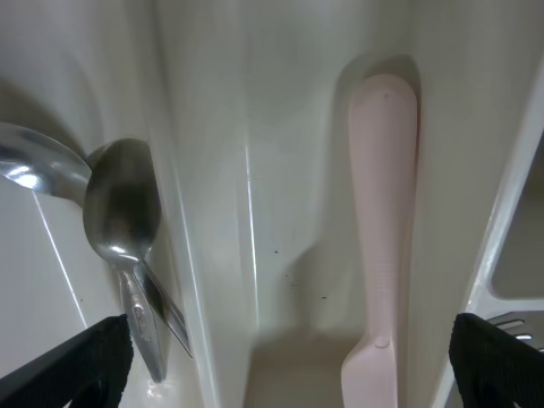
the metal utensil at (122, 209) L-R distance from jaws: left: 61 mm
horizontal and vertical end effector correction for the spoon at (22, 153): left: 88 mm and up: 35 mm
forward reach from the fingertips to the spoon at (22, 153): 44 mm
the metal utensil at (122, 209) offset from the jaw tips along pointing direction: 48 mm
